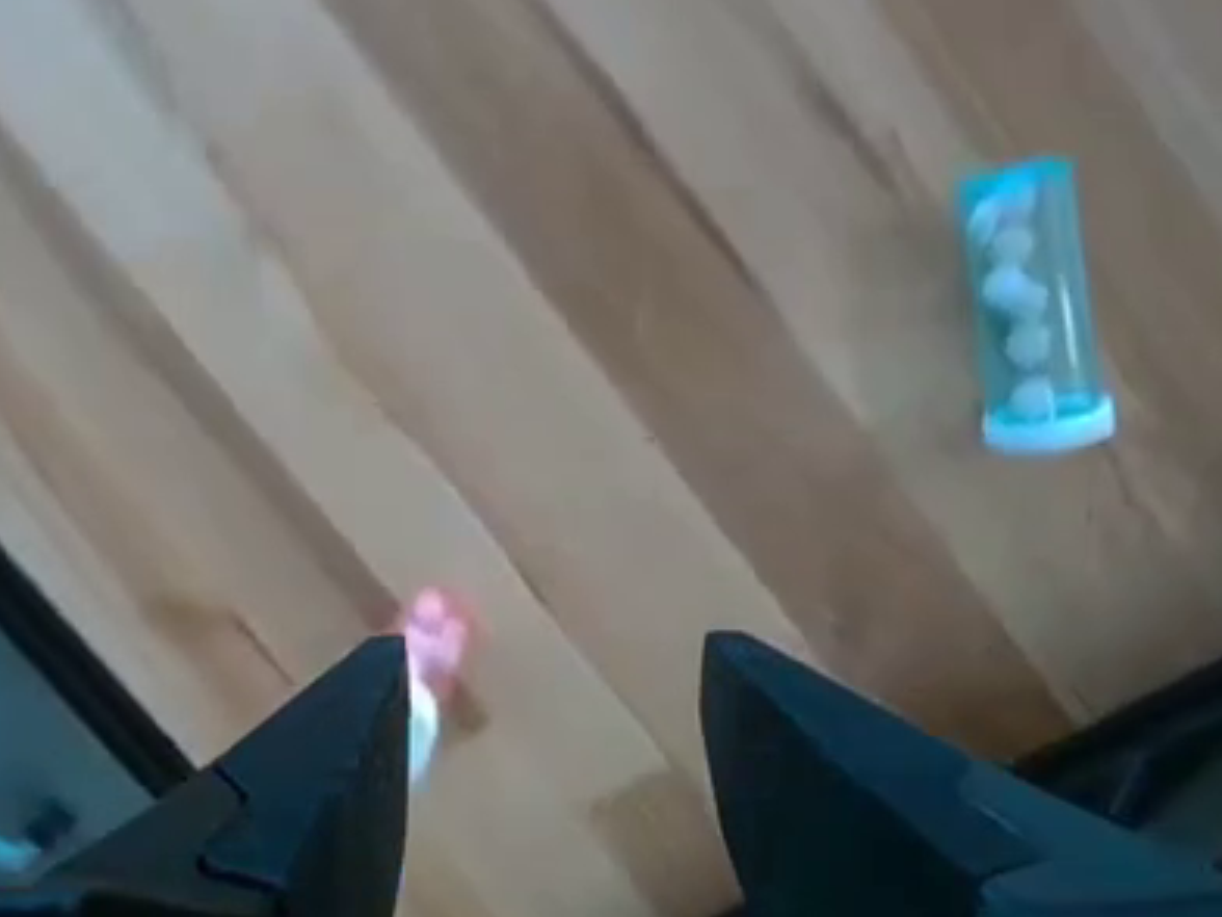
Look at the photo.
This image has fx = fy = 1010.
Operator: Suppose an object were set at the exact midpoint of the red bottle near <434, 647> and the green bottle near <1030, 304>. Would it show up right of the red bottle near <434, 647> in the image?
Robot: yes
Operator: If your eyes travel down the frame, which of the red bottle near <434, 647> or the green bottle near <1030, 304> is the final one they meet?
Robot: the red bottle
